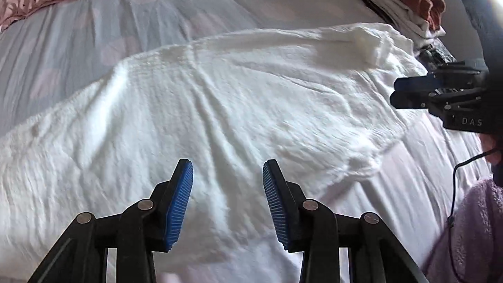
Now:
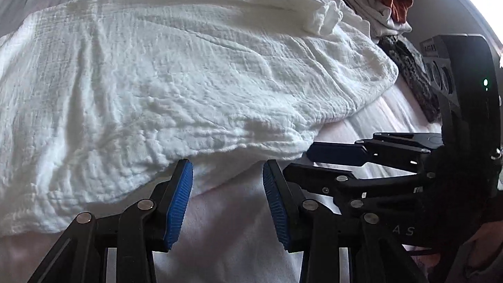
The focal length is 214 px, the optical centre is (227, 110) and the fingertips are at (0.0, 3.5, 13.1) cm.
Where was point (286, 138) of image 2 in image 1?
[368, 165]
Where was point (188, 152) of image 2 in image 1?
[323, 188]
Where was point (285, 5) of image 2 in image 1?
[348, 38]
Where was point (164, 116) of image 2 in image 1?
[301, 164]
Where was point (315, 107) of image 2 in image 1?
[382, 138]
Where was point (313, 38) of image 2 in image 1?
[373, 70]
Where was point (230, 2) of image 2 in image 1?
[306, 41]
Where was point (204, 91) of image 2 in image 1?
[314, 136]
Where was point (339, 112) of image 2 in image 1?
[397, 138]
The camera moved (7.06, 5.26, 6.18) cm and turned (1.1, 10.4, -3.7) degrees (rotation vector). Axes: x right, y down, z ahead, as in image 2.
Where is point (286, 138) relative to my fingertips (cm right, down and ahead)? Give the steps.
Same point in image 1: (368, 165)
Lens distortion: too large to triangulate
Depth ≈ 15.1 cm
Right of the camera = (x - centre x) × depth / focal length = (286 - 227) × 15.1 / 214 = 4.2 cm
Down from the camera = (y - centre y) × depth / focal length = (138 - 110) × 15.1 / 214 = 2.0 cm
Offset = (right, down, depth) - fingertips = (4.2, 2.0, 15.1) - (0.0, 3.5, 13.1) = (4.2, -1.5, 2.0) cm
Would the fingertips close on that exact spot? no
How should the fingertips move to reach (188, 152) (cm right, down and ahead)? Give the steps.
Same point in image 1: (323, 188)
Lens distortion: too large to triangulate
Depth ≈ 13.3 cm
Right of the camera = (x - centre x) × depth / focal length = (188 - 227) × 13.3 / 214 = -2.4 cm
Down from the camera = (y - centre y) × depth / focal length = (152 - 110) × 13.3 / 214 = 2.6 cm
Offset = (right, down, depth) - fingertips = (-2.4, 2.6, 13.3) - (0.0, 3.5, 13.1) = (-2.4, -0.9, 0.2) cm
Would the fingertips close on that exact spot? maybe
